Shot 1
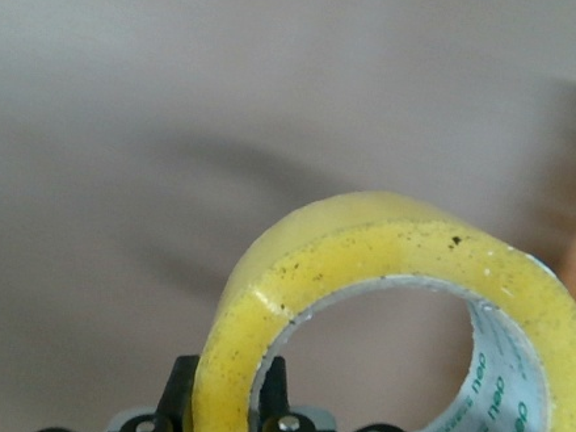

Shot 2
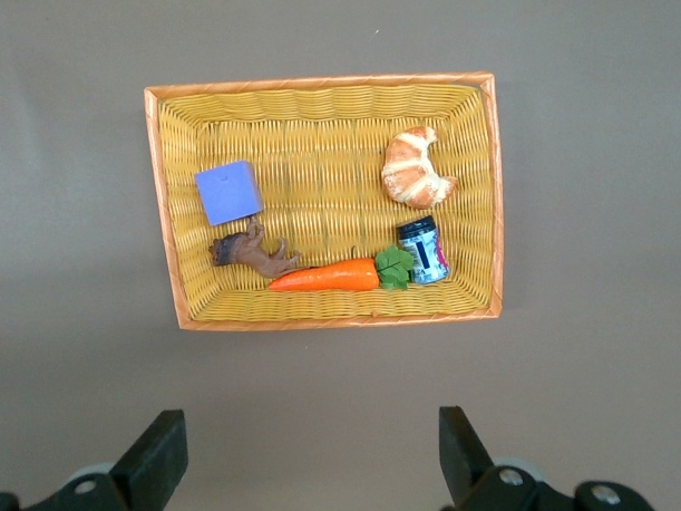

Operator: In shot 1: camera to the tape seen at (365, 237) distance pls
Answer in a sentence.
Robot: The distance from the camera to the tape seen at (365, 237) comes out to 13 centimeters.
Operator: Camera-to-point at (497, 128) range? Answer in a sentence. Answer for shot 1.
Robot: Seen from the camera, the point at (497, 128) lies at a depth of 33 centimeters.
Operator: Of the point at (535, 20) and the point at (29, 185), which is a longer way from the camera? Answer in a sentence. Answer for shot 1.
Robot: Ranking the point at (535, 20) and the point at (29, 185) by depth, the farther comes out as the point at (29, 185).
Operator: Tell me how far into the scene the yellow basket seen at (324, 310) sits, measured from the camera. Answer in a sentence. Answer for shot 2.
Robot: The yellow basket seen at (324, 310) lies at roughly 53 centimeters from the camera.
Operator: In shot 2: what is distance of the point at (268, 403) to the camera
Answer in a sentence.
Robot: From where the picture was taken, the point at (268, 403) is about 59 centimeters away.
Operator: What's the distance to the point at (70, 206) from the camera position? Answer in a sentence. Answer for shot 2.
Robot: Measured from the camera, the point at (70, 206) is 56 centimeters away.
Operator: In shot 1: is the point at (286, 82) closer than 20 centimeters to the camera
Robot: No.
